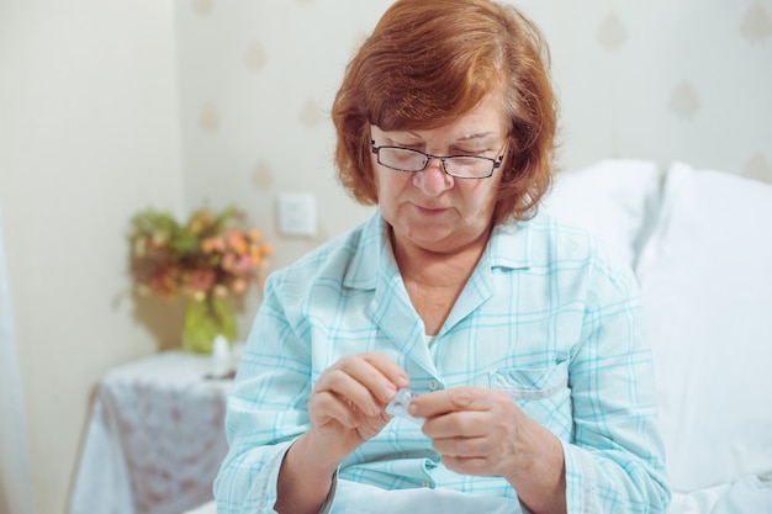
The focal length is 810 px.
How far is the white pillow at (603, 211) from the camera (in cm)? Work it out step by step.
Edges: (556, 178), (646, 237)
Physical span ≈ 22.2 cm
Span in pixels = √((646 − 556)² + (237 − 178)²) = 108 px
Depth = focal length × physical span / span in pixels = 810 × 22.2 / 108 = 166.5 cm
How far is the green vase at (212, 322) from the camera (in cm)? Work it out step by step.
Edges: (211, 298), (210, 352)
Physical span ≈ 15.0 cm
Span in pixels = √((211 − 210)² + (352 − 298)²) = 54 px
Depth = focal length × physical span / span in pixels = 810 × 15.0 / 54 = 225.0 cm
